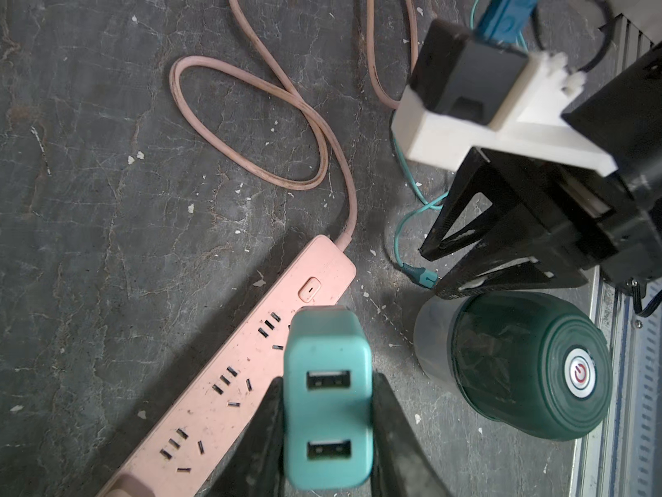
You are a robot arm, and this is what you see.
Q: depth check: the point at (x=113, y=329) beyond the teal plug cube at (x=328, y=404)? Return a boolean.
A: True
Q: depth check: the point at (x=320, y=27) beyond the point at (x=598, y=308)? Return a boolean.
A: False
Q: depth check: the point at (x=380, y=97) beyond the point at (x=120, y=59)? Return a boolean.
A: True
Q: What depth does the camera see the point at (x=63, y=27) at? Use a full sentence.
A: In camera coordinates, the point at (x=63, y=27) has a depth of 8 inches.
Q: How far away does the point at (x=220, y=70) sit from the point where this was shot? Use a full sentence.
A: The distance from the camera to the point at (x=220, y=70) is 9 inches.
